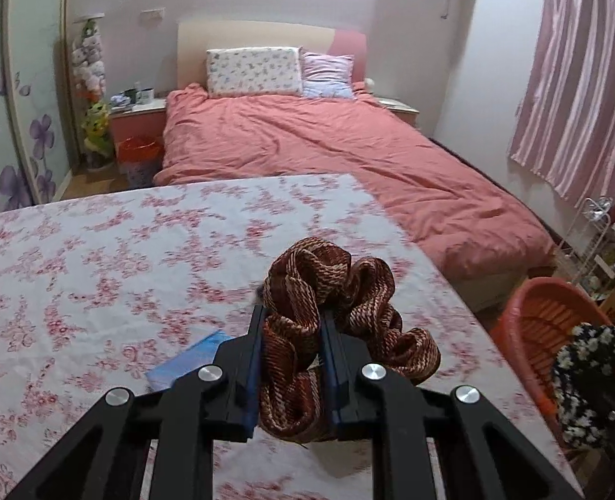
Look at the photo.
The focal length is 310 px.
Is there a floral tablecloth in view? Return a boolean.
true
Tell me by how much the spot at pixel <452, 74> is farther from the camera than the spot at pixel <257, 455>. (Unit: inches) Digits only.
94.9
Checking: how far is the spot at pixel <249, 201> from my camera right now? (Unit: inches) Digits only.
16.3
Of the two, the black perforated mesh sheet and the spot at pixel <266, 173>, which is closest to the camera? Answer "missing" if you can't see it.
missing
need distance the spot at pixel <113, 27> to the brown scrunchie seen at <335, 302>
(Unit: inches) Digits only. Answer "missing" if you can't see it.
97.2
